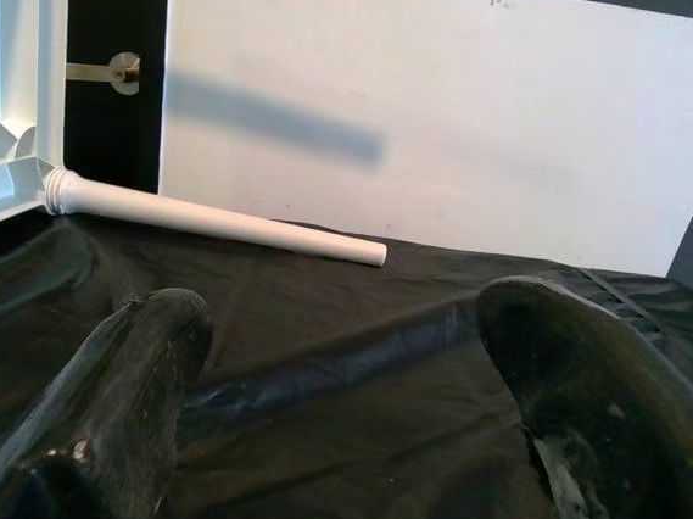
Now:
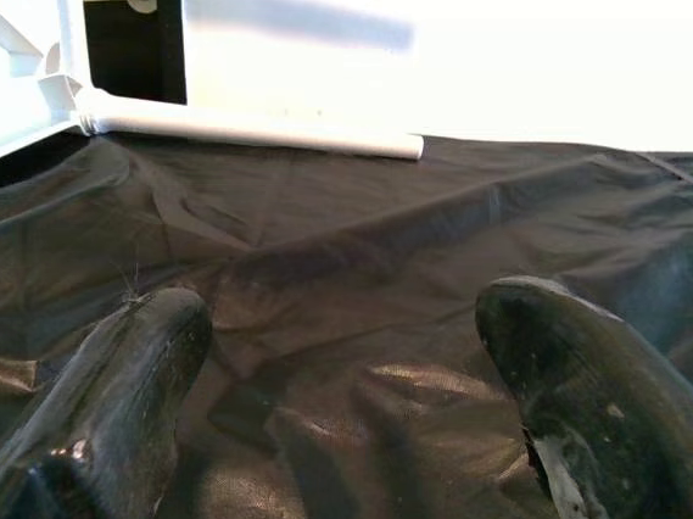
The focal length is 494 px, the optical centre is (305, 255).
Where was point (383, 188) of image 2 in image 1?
[344, 297]
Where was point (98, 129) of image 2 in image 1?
[63, 210]
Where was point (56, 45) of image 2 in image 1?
[31, 129]
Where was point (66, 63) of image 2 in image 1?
[39, 146]
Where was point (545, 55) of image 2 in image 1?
[501, 172]
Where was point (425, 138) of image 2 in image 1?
[387, 241]
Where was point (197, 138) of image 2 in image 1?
[165, 228]
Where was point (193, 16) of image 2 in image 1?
[172, 109]
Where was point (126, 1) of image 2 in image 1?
[109, 83]
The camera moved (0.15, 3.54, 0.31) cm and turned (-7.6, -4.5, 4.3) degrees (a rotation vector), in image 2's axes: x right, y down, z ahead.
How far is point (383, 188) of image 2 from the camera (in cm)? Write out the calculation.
Same point in image 1: (344, 297)
Lens distortion: small
Without the rotation = (344, 297) rotated by (7.6, 4.5, -4.3) degrees = (384, 227)
Disparity in y = 227 − 188 = 39 px
Pixels from centre = 227 − 255 = -28 px
Depth = (focal length × move down − pixels from centre × move ahead) / disparity = (494 × 3.54 − (-28) × 0.31) / 39 = (1748.76 − (-8.68)) / 39 = 1757.44 / 39 = 45.1 cm
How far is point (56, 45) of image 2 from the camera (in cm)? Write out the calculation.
Same point in image 1: (31, 129)
Lens distortion: small
Without the rotation = (31, 129) rotated by (7.6, 4.5, -4.3) degrees = (59, 83)
Disparity in y = 83 − 45 = 38 px
Pixels from centre = 83 − 255 = -172 px
Depth = (focal length × move down − pixels from centre × move ahead) / disparity = (494 × 3.54 − (-172) × 0.31) / 38 = (1748.76 − (-53.32)) / 38 = 1802.08 / 38 = 47.4 cm
